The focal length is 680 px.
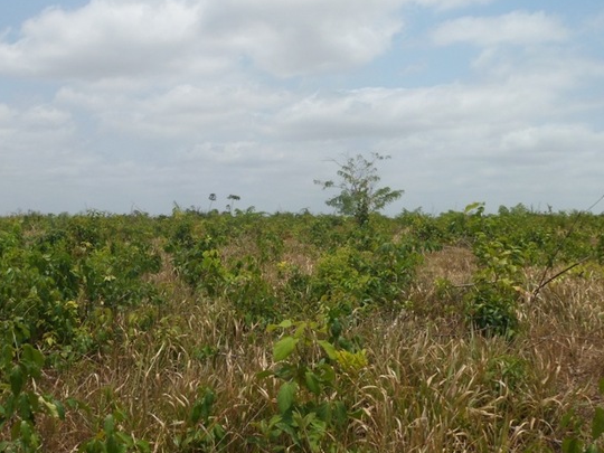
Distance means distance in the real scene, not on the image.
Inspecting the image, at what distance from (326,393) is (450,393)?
34.9 inches

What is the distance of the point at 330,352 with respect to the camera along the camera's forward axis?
4226 millimetres

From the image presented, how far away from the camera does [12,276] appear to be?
20.0ft

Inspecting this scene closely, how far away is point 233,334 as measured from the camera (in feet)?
21.6

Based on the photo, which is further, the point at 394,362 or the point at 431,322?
the point at 431,322

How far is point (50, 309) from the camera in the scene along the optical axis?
20.4ft

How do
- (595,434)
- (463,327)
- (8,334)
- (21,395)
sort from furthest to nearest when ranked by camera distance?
(463,327) → (8,334) → (21,395) → (595,434)

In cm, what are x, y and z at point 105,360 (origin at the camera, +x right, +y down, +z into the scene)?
(-176, 121, 607)

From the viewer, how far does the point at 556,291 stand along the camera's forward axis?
769cm

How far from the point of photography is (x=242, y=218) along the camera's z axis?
1413 cm

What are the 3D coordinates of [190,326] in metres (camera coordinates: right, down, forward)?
(-1.07, 0.96, 6.56)

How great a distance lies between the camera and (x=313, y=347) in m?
5.60

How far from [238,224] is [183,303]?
6404 millimetres

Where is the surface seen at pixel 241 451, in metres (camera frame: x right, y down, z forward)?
(-0.43, 1.57, 4.80)

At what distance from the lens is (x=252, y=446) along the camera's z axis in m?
4.81

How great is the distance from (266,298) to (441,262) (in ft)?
13.1

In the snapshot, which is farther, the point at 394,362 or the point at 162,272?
the point at 162,272

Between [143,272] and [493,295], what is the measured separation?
425 cm

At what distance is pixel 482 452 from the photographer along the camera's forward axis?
4510 millimetres

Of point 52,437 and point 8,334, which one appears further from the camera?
point 8,334

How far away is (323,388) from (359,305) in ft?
8.36

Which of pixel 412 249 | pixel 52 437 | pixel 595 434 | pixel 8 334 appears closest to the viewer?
pixel 595 434

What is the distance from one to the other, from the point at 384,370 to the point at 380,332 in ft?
3.51
